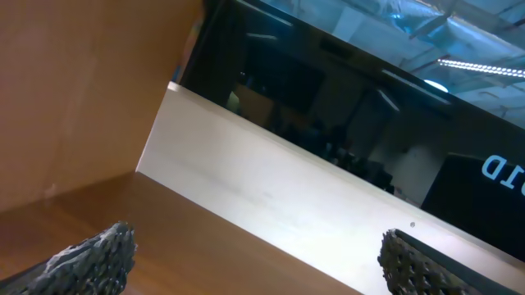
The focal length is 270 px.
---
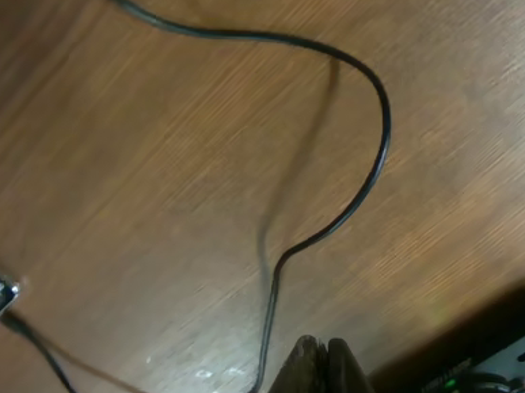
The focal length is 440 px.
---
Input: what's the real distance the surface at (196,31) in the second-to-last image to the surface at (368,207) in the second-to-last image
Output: about 933 mm
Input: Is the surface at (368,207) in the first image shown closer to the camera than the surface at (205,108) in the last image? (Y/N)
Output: N
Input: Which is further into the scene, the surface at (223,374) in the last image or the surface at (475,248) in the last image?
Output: the surface at (223,374) in the last image
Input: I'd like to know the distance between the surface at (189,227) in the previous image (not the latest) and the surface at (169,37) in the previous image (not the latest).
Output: about 631 mm
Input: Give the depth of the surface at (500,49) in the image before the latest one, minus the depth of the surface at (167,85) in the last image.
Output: 686 mm
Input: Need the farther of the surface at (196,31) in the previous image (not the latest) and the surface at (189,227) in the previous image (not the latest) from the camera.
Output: the surface at (196,31) in the previous image (not the latest)
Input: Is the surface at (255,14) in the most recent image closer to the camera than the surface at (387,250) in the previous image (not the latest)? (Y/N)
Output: N
